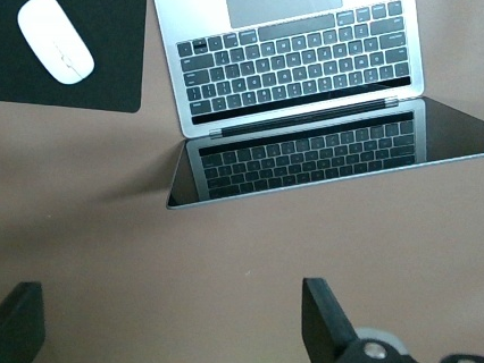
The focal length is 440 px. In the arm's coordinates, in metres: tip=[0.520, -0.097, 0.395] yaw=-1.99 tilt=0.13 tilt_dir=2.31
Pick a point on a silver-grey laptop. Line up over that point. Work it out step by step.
Silver-grey laptop: at (295, 31)
Spot straight below the gripper: (210, 108)
Offset right in the picture ≈ 0.104 m
Offset up in the picture ≈ 0.092 m
Picture right, in the arm's axes = (cos(yaw), sin(yaw)) = (cos(-1.99), sin(-1.99)) = (-0.407, -0.913)
Picture up, in the arm's axes = (-sin(yaw), cos(yaw)) = (0.913, -0.407)
Move = offset right · picture right + offset up · picture up = 0.104 · (-0.407, -0.913) + 0.092 · (0.913, -0.407) = (0.042, -0.132) m
Goal = tip + move = (0.520, -0.097) + (0.042, -0.132) = (0.562, -0.229) m
Length of the move = √(0.042² + (-0.132)²) = 0.139 m
Lined up before moving (within 0.02 m)? 0.139 ≥ 0.02, so no
